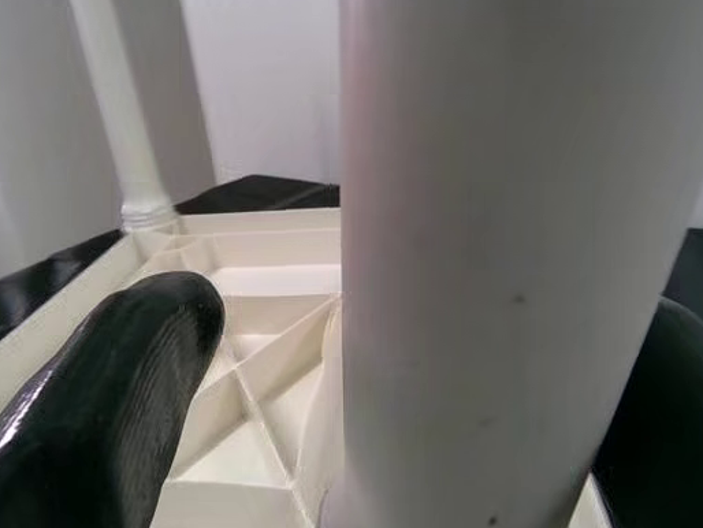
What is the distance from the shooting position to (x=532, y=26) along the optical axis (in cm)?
4.9

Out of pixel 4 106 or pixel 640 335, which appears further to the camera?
pixel 4 106

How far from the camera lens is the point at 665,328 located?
0.071 metres

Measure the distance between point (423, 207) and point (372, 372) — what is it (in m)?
0.020

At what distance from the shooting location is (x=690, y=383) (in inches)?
2.59

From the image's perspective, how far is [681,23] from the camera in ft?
0.169

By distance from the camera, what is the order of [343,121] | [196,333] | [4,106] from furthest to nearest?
[4,106] > [196,333] > [343,121]

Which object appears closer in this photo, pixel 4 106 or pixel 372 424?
pixel 372 424

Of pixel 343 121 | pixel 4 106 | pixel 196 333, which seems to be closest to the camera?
pixel 343 121

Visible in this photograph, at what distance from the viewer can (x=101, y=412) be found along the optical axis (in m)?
0.060

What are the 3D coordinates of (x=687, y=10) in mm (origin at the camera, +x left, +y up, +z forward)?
(-31, 23, 51)

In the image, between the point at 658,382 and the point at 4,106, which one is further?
the point at 4,106

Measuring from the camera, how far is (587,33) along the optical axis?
0.050m

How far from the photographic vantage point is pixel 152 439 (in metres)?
0.068

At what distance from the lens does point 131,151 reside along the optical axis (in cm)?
53.6

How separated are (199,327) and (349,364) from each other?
1.13 inches

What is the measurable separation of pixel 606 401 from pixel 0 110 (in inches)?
39.62

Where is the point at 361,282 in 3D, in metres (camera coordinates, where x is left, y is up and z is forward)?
(-0.001, -0.002, 0.059)

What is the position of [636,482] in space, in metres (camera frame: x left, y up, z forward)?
(-0.034, -0.026, 0.069)

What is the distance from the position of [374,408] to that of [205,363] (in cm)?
3.2

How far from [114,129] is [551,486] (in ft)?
1.807

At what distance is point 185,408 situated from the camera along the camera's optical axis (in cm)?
7.8
